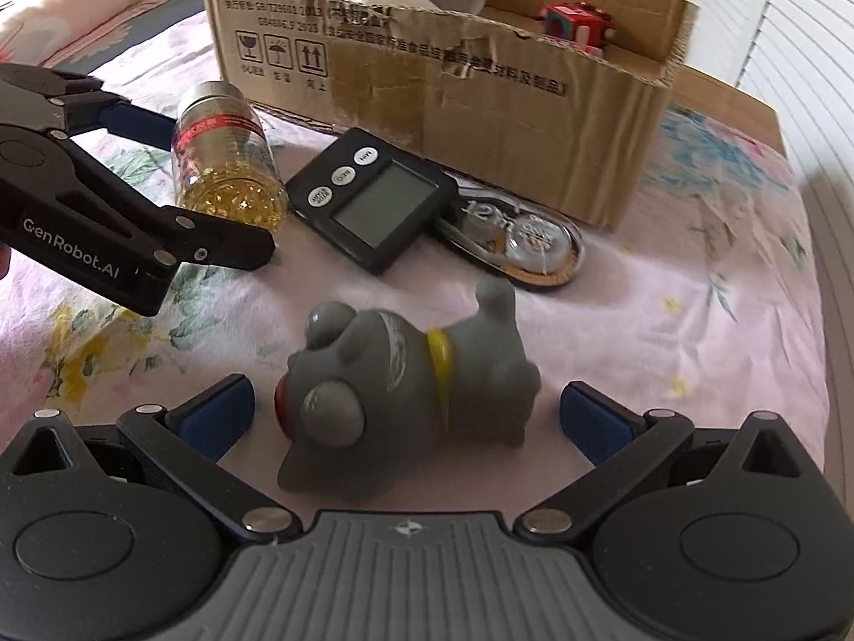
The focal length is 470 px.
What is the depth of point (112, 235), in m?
0.111
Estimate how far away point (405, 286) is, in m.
0.181
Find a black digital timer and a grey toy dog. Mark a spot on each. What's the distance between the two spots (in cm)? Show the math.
Black digital timer: pixel (369, 197), depth ≈ 19.3 cm
Grey toy dog: pixel (373, 392), depth ≈ 11.1 cm
Gap across the image ≈ 6.1 cm
Depth gap = 19.3 − 11.1 = 8.2 cm
Distance = √(gap across the image² + depth gap²) = √(6.1² + 8.2²) = 10.2 cm
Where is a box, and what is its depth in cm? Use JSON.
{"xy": [500, 102], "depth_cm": 17.8}
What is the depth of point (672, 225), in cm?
20.5
